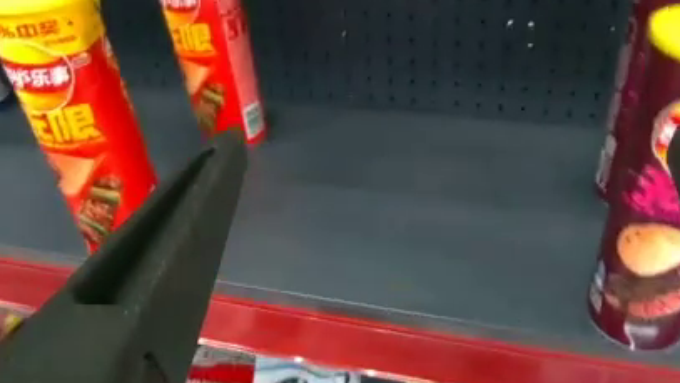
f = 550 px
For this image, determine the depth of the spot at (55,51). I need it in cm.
Around 36.0 centimeters
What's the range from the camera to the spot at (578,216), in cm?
Around 45.3 centimeters
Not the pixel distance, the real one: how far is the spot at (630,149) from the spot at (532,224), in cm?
Around 17.9 centimeters
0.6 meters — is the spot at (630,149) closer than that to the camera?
Yes
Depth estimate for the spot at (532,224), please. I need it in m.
Around 0.451 meters
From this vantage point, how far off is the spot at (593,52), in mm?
Around 522 millimeters
